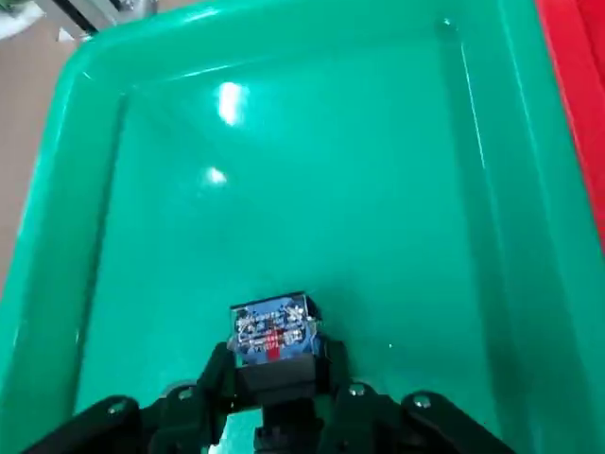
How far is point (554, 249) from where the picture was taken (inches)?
roughly 5.0 in
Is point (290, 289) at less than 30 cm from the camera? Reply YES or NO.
YES
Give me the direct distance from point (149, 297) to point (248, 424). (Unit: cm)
roughly 8.3 cm
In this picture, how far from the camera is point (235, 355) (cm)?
roughly 13.8 cm
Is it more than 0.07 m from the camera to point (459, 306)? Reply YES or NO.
YES
